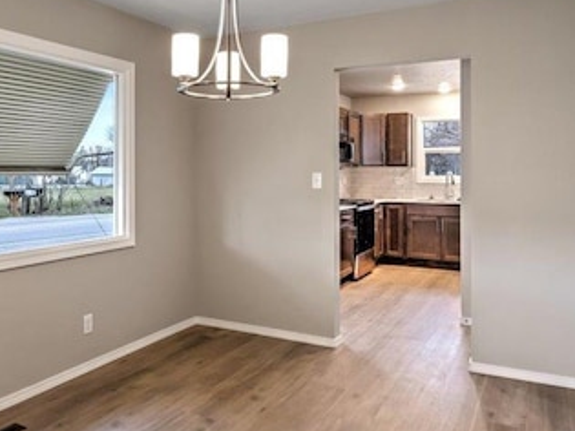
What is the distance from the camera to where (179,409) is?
10.8 ft

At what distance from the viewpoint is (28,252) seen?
329 centimetres

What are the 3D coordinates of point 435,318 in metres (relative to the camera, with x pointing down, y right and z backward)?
(0.88, 1.26, -5.42)

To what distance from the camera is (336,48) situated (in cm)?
435

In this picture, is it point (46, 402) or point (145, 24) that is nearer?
point (46, 402)

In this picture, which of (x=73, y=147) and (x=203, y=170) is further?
(x=203, y=170)

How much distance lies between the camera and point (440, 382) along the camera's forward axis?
3898 millimetres

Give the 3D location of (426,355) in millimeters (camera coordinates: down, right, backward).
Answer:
(978, 957, -4418)

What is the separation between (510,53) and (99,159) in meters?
2.83

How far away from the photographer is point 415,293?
6.44m

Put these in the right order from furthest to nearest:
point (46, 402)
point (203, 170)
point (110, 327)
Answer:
1. point (203, 170)
2. point (110, 327)
3. point (46, 402)

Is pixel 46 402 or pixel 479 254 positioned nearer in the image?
pixel 46 402

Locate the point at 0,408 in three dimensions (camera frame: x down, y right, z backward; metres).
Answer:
(1.07, -1.60, -3.13)

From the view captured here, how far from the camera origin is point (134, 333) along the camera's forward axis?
167 inches

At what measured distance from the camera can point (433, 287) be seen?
22.1 ft

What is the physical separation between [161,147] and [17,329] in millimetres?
1792

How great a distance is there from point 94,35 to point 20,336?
198 cm

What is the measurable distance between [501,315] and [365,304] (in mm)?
1967

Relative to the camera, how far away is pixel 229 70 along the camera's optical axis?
2483 mm

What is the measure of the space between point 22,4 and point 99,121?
1.03 metres

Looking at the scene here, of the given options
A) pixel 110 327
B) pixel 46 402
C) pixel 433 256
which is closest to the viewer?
pixel 46 402

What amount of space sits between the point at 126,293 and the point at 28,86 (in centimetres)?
162

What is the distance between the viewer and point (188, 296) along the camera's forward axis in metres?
4.89
